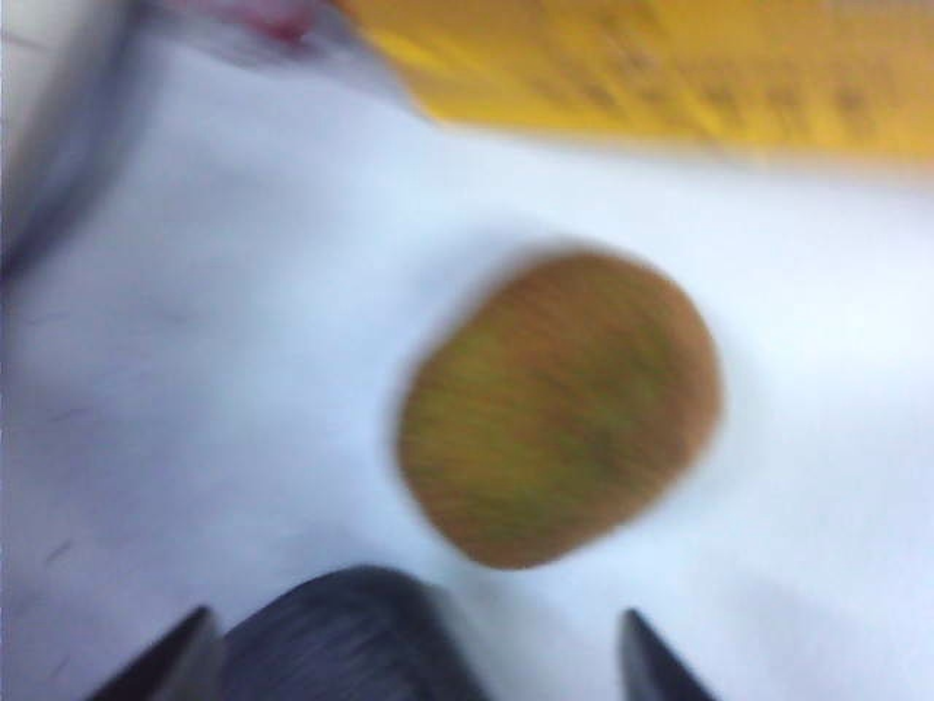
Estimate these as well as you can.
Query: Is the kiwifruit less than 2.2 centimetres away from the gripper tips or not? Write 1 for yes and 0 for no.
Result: 0
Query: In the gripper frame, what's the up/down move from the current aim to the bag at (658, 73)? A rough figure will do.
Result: up by 6 centimetres
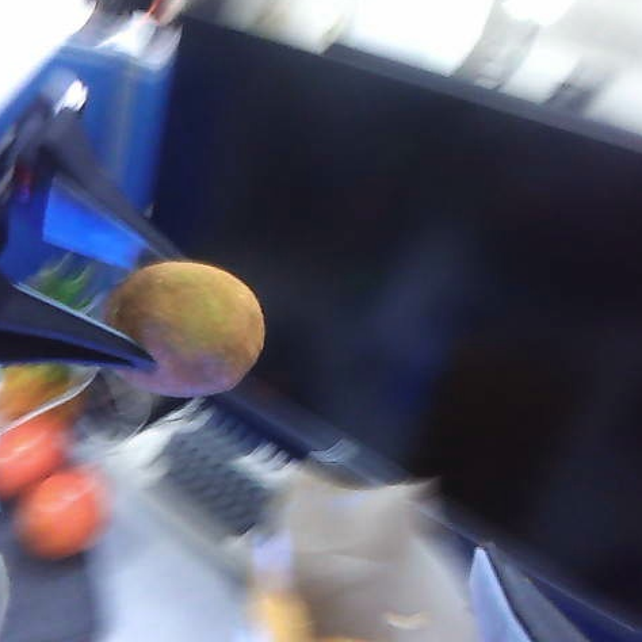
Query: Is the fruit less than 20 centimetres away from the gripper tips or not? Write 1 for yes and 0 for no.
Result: 1
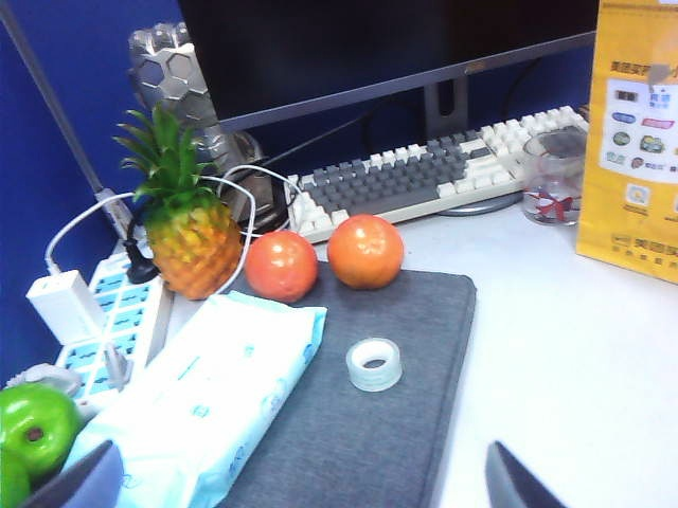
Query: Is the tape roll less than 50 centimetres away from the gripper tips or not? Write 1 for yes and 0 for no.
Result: 1
